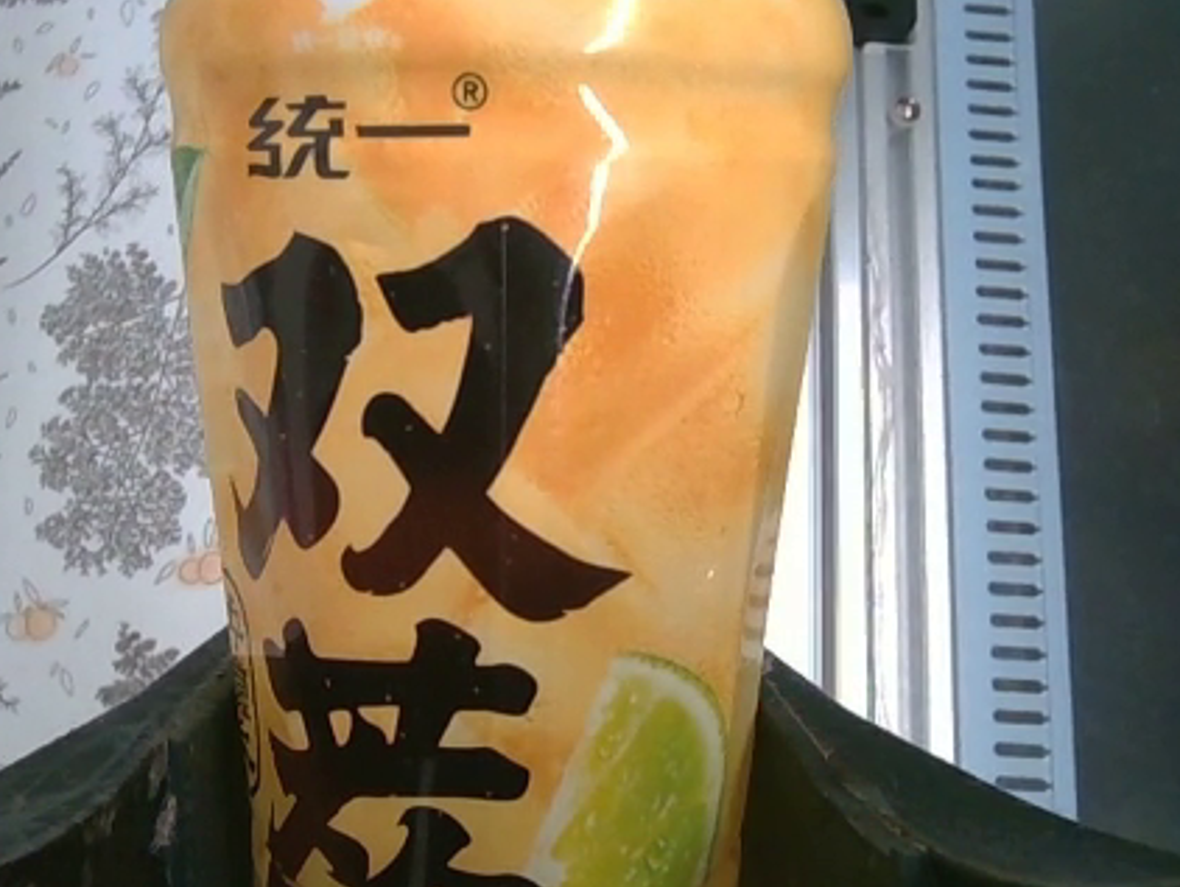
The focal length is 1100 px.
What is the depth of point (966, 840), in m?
0.075
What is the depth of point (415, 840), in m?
0.092
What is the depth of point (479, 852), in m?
0.092
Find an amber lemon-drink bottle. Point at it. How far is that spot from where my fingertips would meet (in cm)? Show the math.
Where the fingertips would meet: at (493, 641), depth ~ 14.9 cm
Amber lemon-drink bottle: at (504, 82), depth ~ 7.3 cm
Ahead = object depth - fingertip depth = 7.3 - 14.9 = -7.6 cm
Right of the fingertips ~ 0.0 cm
Down from the fingertips ~ -4.7 cm
Distance = sqrt(ahead**2 + right**2 + down**2) = sqrt((-7.6)**2 + 0.0**2 + (-4.7)**2) = 8.9 cm
